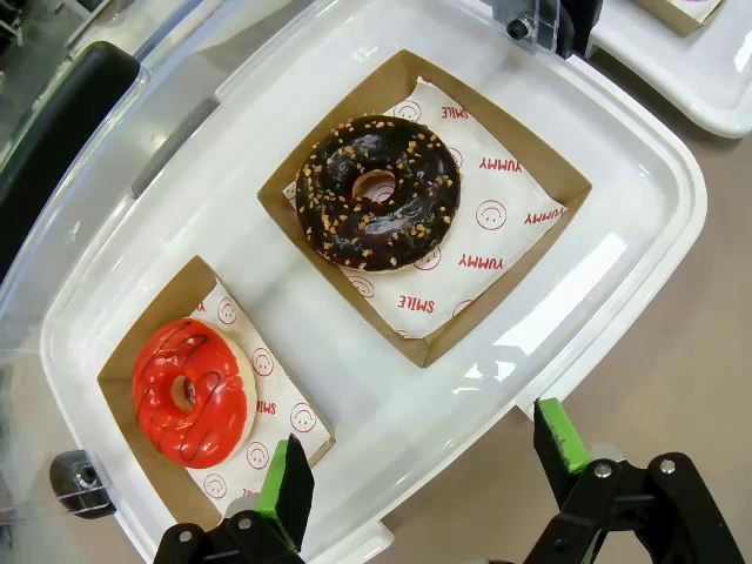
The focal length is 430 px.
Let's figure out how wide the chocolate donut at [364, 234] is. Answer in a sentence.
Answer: The chocolate donut at [364, 234] is roughly 8.8 cm across.
